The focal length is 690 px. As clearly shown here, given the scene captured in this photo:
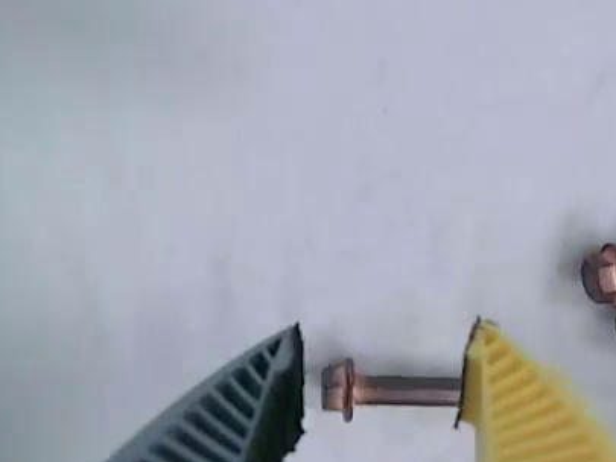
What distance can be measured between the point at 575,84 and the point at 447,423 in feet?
0.384

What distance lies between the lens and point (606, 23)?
0.197 m

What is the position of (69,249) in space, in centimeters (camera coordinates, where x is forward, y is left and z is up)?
(22.1, 7.4, -0.6)

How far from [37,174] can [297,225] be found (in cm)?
8.0

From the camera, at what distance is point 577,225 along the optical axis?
211 mm

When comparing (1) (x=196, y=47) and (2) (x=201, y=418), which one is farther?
(1) (x=196, y=47)

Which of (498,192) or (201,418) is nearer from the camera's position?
(201,418)

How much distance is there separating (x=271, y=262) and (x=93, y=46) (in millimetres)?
82

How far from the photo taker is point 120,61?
0.207 metres

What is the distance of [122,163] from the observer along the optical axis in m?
0.213

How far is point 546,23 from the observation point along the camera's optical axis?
198 mm

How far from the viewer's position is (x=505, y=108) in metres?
0.204

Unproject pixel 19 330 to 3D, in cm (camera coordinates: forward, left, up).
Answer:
(22.8, 9.3, -3.2)

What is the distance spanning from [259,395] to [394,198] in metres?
0.113

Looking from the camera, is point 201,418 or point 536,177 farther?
point 536,177

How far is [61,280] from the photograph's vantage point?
22.3 cm

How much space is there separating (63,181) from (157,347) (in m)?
0.060

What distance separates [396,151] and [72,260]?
4.21 inches

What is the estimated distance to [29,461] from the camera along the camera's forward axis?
0.239m

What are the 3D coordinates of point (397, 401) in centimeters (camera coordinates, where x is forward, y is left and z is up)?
(22.1, -2.9, -5.6)

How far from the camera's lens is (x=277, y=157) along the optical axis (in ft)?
0.691
